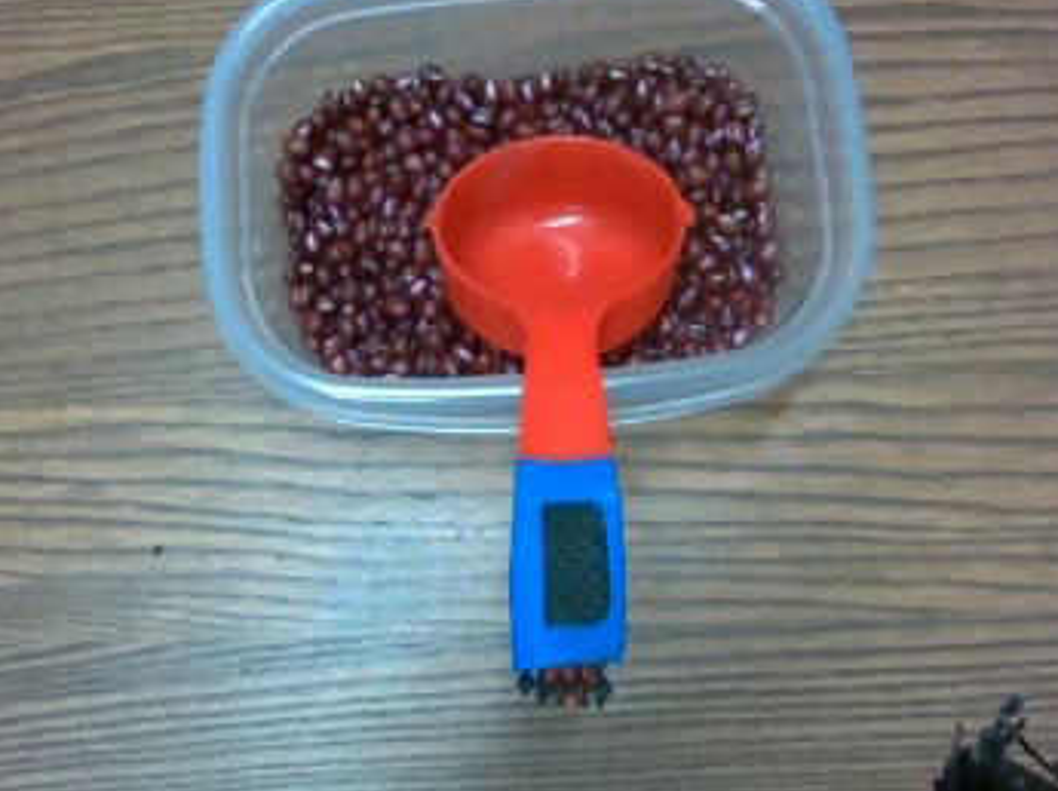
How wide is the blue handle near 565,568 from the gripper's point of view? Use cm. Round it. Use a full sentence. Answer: A grasp on the blue handle near 565,568 requires a jaw opening of about 2cm.
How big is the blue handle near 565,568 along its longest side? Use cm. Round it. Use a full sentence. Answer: Tip to tip, the blue handle near 565,568 measures about 4cm.
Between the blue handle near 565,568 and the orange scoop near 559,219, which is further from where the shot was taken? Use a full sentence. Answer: For the orange scoop near 559,219 versus the blue handle near 565,568, the deeper object is the orange scoop.
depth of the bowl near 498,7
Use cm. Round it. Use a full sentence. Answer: The depth of the bowl near 498,7 is 26cm.
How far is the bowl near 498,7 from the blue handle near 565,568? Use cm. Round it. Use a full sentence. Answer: A straight line from the bowl near 498,7 to the blue handle near 565,568 would be 15cm long.
